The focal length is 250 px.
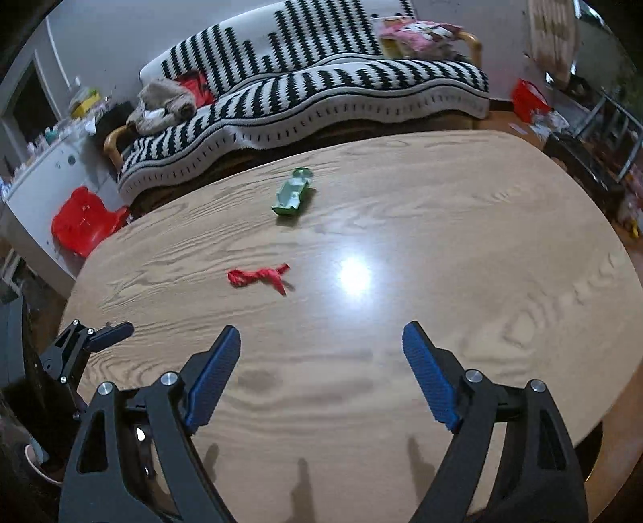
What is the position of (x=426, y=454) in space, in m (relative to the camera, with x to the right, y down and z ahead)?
(0.083, 0.151, 0.138)

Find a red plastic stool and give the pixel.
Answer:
[82,219]

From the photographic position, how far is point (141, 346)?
9.99 inches

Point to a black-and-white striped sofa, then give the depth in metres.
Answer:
(306,92), 0.685 metres

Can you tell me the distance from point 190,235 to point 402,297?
0.33 meters

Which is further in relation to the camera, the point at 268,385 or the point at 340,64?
the point at 340,64

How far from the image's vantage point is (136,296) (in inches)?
12.27

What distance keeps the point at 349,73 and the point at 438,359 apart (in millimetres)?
932

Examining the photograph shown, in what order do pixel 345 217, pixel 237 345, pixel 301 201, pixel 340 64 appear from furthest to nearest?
pixel 340 64
pixel 301 201
pixel 345 217
pixel 237 345

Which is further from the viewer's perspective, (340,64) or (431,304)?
(340,64)

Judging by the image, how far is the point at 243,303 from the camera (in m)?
0.26

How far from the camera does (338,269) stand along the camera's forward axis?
0.26m

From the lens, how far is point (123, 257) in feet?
1.27

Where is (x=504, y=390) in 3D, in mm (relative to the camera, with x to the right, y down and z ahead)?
(67, 47, 63)

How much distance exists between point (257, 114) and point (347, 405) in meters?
0.85

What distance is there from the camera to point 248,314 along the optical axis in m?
0.25

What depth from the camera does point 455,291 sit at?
21.5 centimetres

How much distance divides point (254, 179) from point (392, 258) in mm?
285

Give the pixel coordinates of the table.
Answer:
[462,225]

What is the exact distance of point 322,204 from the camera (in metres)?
0.33
